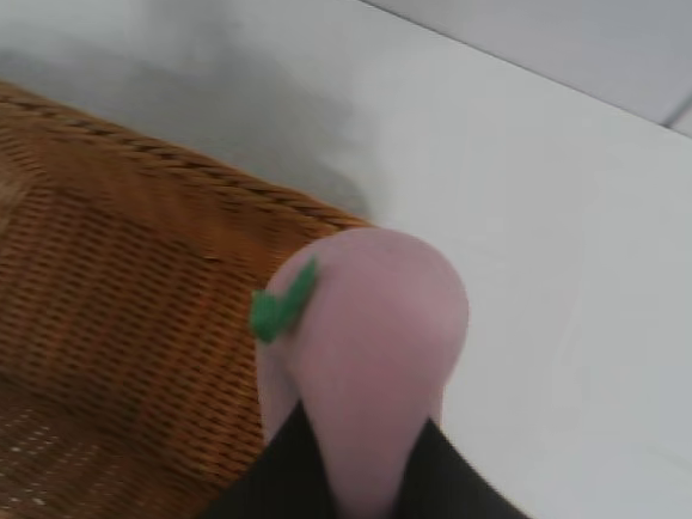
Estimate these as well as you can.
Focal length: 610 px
closer: the spot at pixel (475, 458) or the spot at pixel (288, 486): the spot at pixel (288, 486)
est. distance the spot at pixel (475, 458) to the spot at pixel (521, 226): 4 in
the spot at pixel (611, 203) depth from viewpoint: 12 in
the spot at pixel (570, 368) camera distance: 11 in
the spot at pixel (288, 486) ↔ the spot at pixel (649, 272) distance: 10 in
distance from camera to the spot at pixel (215, 313): 11 in
the spot at pixel (521, 226) depth from viewpoint: 11 in
the spot at pixel (215, 313) to the spot at pixel (570, 368) straight line: 6 in
